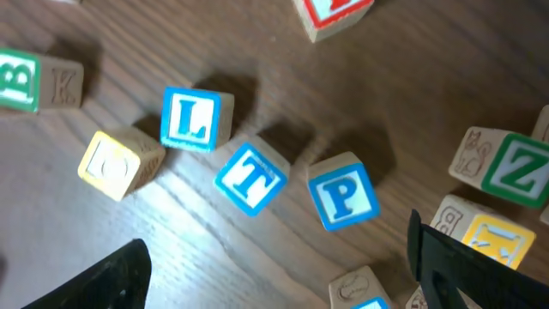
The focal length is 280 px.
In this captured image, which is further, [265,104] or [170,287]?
[170,287]

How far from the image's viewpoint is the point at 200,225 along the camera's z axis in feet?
0.613

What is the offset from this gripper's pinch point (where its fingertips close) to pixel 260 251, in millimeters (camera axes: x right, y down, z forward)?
(-7, 31, 91)

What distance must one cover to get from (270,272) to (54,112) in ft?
0.585

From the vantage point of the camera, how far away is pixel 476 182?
135 millimetres

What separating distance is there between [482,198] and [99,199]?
0.806 ft

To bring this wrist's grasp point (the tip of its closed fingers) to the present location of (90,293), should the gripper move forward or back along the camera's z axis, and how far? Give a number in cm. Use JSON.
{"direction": "back", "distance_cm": 3.0}

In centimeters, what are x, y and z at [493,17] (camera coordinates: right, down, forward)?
(11.7, -7.1, 14.5)

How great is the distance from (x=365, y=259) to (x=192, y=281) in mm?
120

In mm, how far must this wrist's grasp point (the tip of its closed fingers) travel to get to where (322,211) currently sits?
55

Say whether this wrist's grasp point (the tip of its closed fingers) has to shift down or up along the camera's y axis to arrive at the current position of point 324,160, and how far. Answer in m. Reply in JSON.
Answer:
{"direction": "up", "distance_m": 0.030}

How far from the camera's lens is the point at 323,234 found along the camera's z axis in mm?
178

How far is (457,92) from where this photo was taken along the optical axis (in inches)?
6.05

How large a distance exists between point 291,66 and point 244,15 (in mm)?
39

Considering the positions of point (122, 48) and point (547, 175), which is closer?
point (547, 175)

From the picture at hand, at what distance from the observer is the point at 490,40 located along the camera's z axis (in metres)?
0.147

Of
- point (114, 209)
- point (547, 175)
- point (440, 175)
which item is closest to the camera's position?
point (547, 175)

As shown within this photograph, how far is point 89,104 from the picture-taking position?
0.177 m

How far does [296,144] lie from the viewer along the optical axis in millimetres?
169

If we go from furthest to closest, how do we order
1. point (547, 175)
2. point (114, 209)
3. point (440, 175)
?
point (114, 209) > point (440, 175) > point (547, 175)

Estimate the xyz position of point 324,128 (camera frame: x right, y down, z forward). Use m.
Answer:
(0.031, -0.015, 0.166)

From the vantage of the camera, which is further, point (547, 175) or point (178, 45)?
point (178, 45)

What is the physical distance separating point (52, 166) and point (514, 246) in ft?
0.911

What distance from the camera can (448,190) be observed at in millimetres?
165

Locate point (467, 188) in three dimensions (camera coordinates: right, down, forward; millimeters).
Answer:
(115, 21, 163)

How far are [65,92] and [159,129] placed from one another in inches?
2.28

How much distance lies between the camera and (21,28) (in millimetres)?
172
